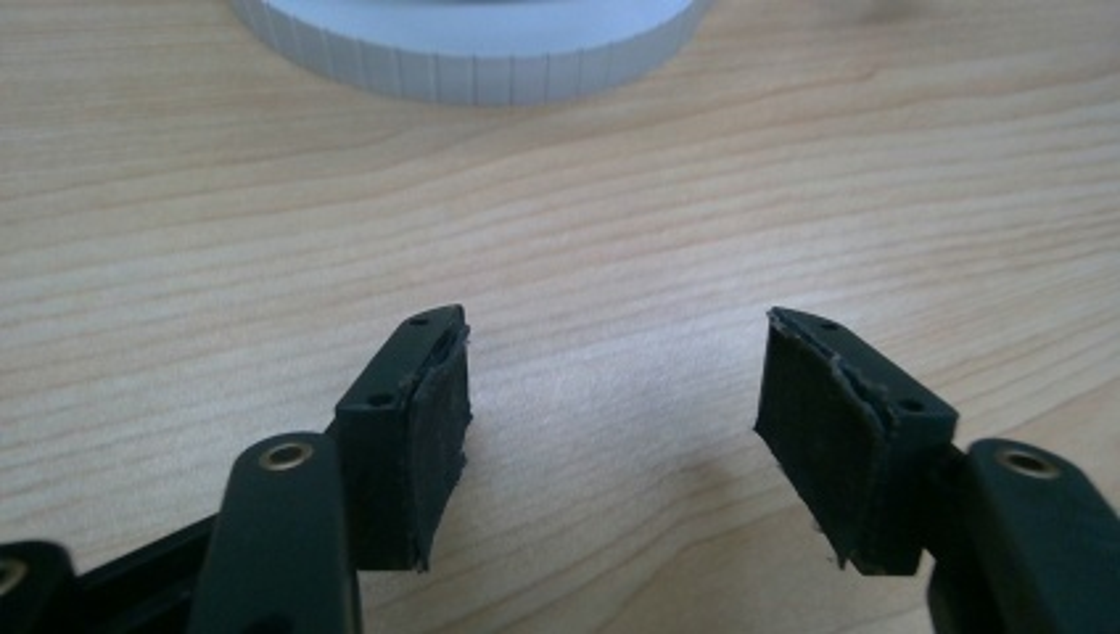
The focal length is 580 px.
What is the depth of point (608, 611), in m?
0.098
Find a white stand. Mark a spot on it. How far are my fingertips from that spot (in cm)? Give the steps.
Where the fingertips would meet: pixel (609, 355), depth ≈ 11.4 cm
White stand: pixel (450, 51), depth ≈ 15.2 cm
Forward = object depth - fingertip depth = 15.2 - 11.4 = 3.8 cm
Right of the fingertips ≈ -3.9 cm
Down from the fingertips ≈ -7.8 cm
Distance = sqrt(forward^2 + right^2 + down^2) = sqrt(3.8^2 + (-3.9)^2 + (-7.8)^2) = 9.5 cm
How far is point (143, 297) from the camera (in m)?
0.120
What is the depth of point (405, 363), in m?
0.078
